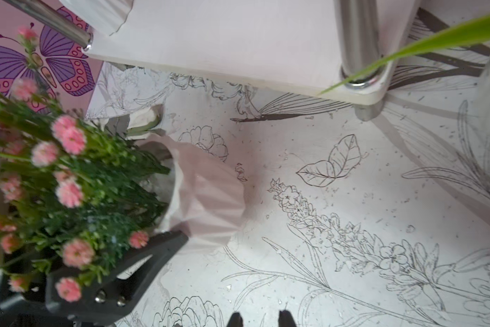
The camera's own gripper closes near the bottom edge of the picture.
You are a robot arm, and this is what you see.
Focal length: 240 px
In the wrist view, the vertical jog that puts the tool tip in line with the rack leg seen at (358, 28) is 4.1 inches up.
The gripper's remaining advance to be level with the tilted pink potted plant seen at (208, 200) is 4.0 inches.
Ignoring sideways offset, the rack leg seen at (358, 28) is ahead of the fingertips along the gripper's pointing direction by 3.6 inches.
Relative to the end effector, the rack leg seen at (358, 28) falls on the right.
